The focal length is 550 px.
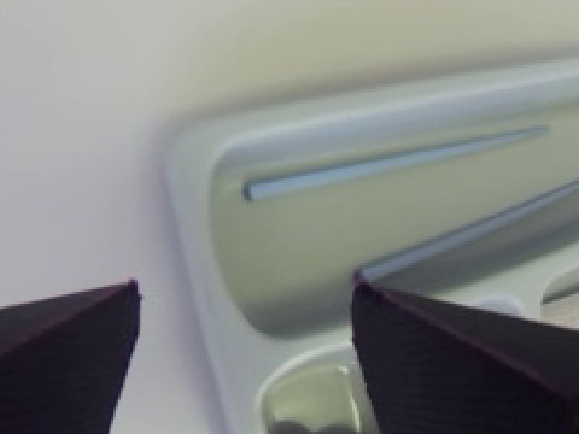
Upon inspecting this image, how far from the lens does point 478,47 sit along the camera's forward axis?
283 millimetres

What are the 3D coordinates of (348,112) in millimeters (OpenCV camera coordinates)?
(22, -39, 201)

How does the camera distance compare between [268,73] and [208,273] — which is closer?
[208,273]

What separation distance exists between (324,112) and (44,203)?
0.114 metres

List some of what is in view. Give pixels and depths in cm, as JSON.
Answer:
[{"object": "long slim knife", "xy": [396, 162], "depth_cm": 24.7}, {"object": "drawer tray", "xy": [186, 206], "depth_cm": 18.5}]

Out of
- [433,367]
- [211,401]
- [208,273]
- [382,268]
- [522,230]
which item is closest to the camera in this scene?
[433,367]

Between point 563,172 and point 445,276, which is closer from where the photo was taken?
point 445,276

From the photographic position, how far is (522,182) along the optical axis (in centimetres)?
27.2

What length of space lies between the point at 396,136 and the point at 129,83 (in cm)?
12.0

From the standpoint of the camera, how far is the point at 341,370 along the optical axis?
0.717 ft

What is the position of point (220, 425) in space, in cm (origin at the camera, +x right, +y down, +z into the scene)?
(-2.6, 8.3, 20.6)

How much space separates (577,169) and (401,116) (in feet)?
0.463

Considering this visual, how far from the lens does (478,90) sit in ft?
0.707

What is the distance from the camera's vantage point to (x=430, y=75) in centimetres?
26.8

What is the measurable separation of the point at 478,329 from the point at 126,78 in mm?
189

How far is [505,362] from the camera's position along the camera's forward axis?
59 millimetres

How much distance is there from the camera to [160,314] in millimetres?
207

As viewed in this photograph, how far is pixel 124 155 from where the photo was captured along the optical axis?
0.698 ft
